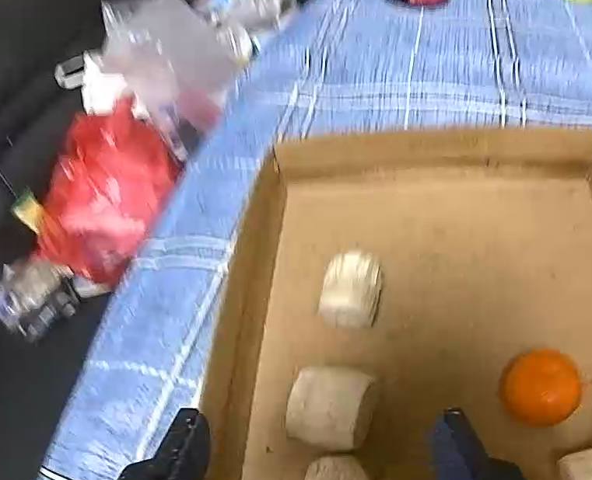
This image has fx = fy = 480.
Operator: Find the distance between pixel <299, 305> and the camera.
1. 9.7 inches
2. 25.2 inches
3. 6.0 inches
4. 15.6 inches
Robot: 1
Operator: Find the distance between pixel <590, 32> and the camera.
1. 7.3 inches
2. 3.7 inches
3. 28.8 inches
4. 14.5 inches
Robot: 4
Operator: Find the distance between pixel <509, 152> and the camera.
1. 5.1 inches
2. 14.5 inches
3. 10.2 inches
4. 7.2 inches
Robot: 3
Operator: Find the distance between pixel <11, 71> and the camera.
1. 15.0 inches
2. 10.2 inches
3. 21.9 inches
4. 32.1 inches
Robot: 4
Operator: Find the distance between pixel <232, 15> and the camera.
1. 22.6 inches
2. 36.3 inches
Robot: 2
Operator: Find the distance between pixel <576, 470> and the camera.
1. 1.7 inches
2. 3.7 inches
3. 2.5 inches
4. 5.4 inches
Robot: 4
